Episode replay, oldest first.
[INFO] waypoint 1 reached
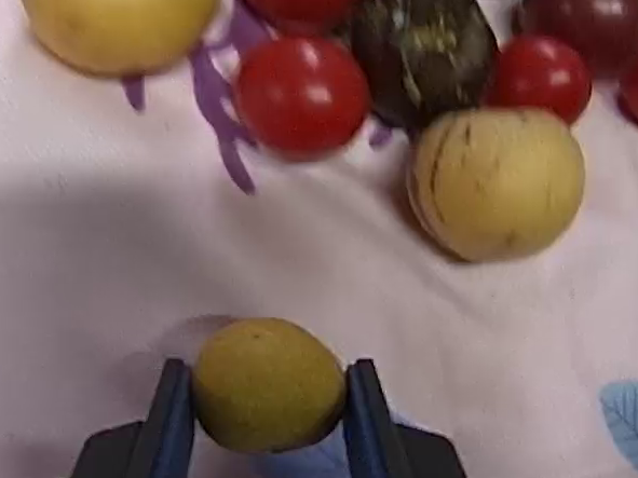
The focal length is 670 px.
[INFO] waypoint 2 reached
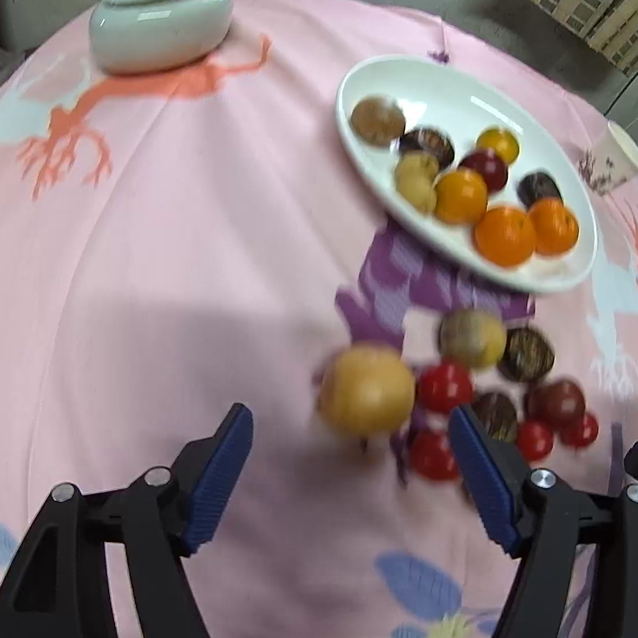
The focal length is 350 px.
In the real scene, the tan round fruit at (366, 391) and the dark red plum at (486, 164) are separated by 181 millimeters, point to point.
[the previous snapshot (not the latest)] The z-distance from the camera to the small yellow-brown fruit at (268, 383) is 109 millimeters.
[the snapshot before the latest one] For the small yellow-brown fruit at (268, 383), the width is 27 millimeters.
